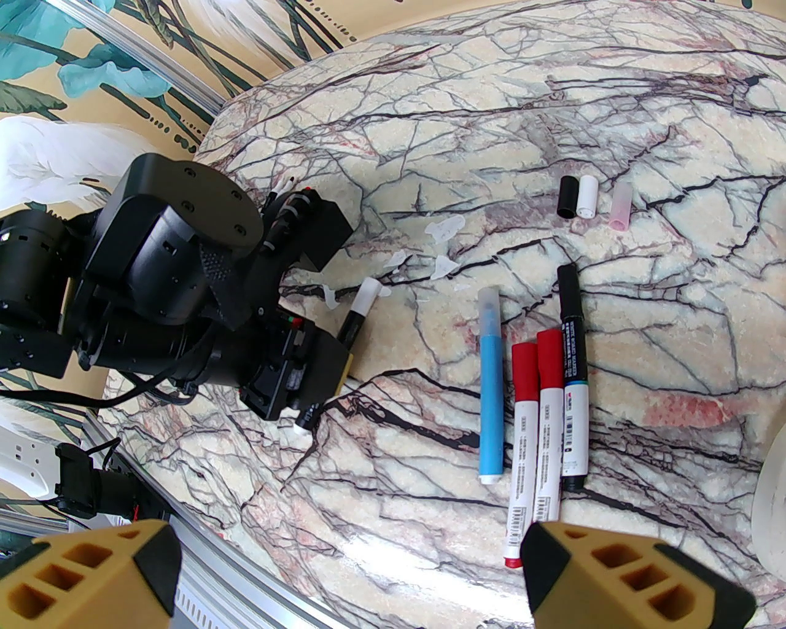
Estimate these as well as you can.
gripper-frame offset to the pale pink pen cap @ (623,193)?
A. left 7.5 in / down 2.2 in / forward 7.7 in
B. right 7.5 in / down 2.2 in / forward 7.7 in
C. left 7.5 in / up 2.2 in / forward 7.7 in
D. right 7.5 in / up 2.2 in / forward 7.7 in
D
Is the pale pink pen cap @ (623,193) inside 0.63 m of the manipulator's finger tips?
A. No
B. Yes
B
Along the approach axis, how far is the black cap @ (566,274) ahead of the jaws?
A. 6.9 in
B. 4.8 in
A
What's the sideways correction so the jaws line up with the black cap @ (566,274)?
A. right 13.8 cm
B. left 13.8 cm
A
